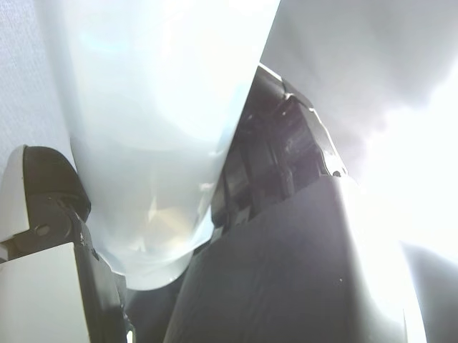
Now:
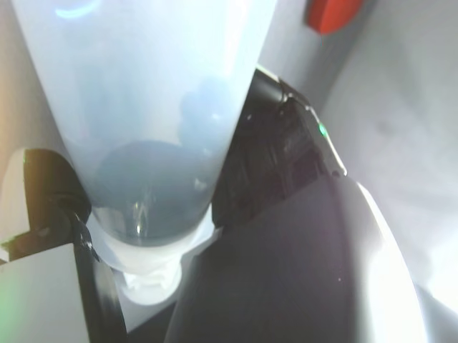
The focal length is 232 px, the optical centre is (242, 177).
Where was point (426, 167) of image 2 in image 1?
[327, 108]
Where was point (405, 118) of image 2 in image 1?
[303, 67]
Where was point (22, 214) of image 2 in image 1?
moved
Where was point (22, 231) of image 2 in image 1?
moved
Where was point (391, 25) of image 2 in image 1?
out of view
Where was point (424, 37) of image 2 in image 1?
out of view
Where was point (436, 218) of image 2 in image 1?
[344, 150]
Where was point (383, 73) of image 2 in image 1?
[279, 30]
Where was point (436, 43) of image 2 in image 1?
out of view
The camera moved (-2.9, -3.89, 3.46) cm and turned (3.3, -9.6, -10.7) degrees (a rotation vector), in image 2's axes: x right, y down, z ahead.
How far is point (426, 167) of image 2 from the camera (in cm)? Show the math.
In image 1: (327, 108)
Lens distortion: small
With the camera's turn undone = (327, 108) rotated by (-3.3, 9.6, 10.7) degrees = (384, 139)
Disparity in x = 384 - 426 = -42 px
Pixels from centre = 384 - 242 = 142 px
Depth = (focal length · move right - pixels from centre · move ahead) / disparity = (232 · (-2.9) - 142 · 3.46) / (-42) = (-672.8 - 491.32) / (-42) = -1164.12 / (-42) = 27.7 cm
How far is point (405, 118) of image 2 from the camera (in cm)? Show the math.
In image 1: (303, 67)
Lens distortion: small
With the camera's turn undone = (303, 67) rotated by (-3.3, 9.6, 10.7) degrees = (364, 93)
Disparity in x = 364 - 405 = -41 px
Pixels from centre = 364 - 242 = 122 px
Depth = (focal length · move right - pixels from centre · move ahead) / disparity = (232 · (-2.9) - 122 · 3.46) / (-41) = (-672.8 - 422.12) / (-41) = -1094.92 / (-41) = 26.7 cm
